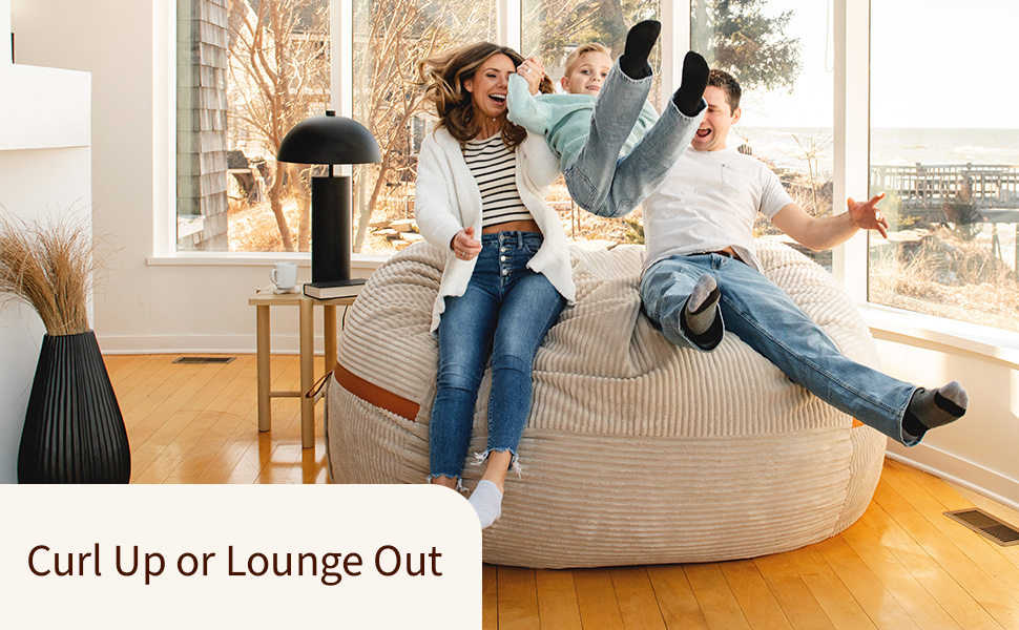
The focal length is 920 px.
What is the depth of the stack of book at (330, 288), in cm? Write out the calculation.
Endpoints: (303, 290), (364, 285)
Actual size ≈ 21.9 cm
Apparent size = sqrt((364 - 303)^2 + (290 - 285)^2) = 61 px
Distance = focal length * actual size / apparent size = 920 * 21.9 / 61 = 330.3 cm
